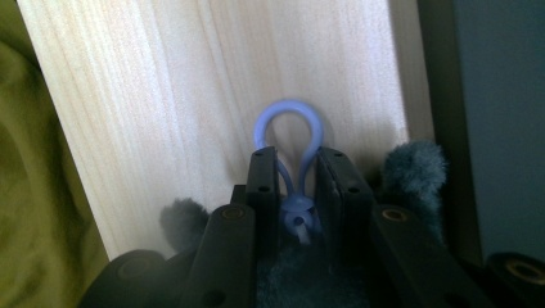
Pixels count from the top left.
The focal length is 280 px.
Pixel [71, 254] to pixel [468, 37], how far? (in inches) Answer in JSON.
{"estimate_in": 10.7}
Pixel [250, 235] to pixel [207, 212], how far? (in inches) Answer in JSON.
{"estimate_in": 2.7}
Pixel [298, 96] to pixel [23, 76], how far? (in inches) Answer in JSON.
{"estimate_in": 7.7}
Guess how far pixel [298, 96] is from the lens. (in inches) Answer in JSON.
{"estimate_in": 4.4}
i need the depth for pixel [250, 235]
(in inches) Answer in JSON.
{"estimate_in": 2.5}
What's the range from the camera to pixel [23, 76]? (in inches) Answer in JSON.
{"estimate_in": 7.3}
